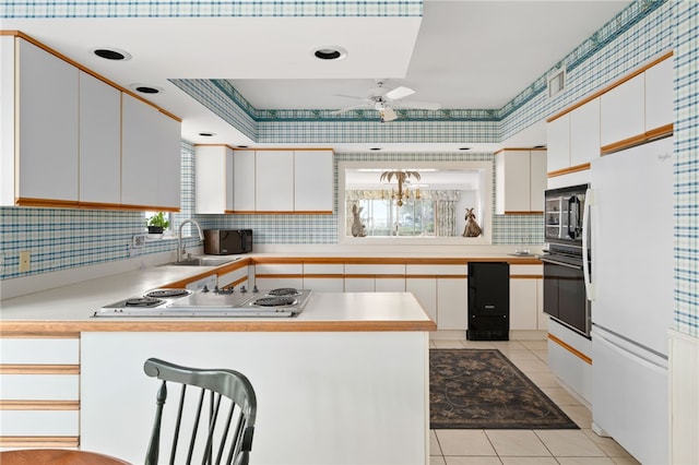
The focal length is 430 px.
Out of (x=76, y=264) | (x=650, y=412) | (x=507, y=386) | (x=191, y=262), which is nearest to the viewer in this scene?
(x=650, y=412)

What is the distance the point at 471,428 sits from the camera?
2715mm

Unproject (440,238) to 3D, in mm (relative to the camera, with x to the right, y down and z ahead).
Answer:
(1128, 74, 5363)

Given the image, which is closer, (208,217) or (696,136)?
(696,136)

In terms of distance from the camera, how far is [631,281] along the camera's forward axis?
7.29 feet

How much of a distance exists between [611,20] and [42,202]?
325 cm

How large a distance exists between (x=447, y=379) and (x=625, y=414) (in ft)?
4.75

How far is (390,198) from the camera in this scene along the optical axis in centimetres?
677

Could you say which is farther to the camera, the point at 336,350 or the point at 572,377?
the point at 572,377

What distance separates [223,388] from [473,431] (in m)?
2.08

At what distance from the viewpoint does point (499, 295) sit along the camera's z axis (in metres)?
4.70

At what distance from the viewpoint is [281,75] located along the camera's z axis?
250 centimetres

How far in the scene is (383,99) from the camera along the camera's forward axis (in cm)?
349

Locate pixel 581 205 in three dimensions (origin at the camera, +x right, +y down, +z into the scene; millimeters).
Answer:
(1530, -176, 2857)

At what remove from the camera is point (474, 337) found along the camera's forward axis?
4719mm

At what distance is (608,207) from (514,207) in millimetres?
2551

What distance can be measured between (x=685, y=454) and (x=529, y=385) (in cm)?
166

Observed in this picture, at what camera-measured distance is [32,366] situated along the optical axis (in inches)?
70.4

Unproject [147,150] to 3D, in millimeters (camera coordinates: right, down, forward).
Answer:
(-1375, -563, 2959)

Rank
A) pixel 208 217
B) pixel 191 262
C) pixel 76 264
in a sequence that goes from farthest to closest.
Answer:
pixel 208 217
pixel 191 262
pixel 76 264

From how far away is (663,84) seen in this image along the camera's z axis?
2131mm

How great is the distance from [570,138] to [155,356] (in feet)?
9.84

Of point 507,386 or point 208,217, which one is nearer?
point 507,386
